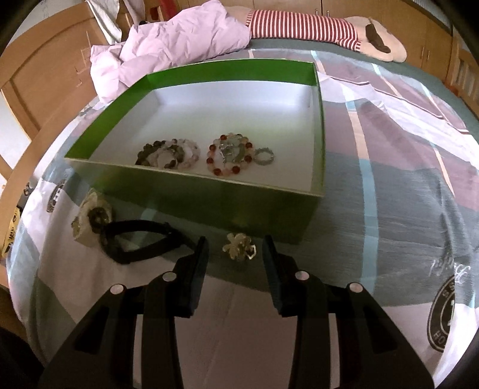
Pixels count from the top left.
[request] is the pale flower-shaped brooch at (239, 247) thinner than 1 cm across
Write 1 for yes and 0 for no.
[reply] 0
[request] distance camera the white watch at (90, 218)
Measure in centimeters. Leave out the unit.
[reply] 14.5
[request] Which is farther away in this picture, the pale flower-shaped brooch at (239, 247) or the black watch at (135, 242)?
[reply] black watch
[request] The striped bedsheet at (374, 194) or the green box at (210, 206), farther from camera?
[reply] striped bedsheet
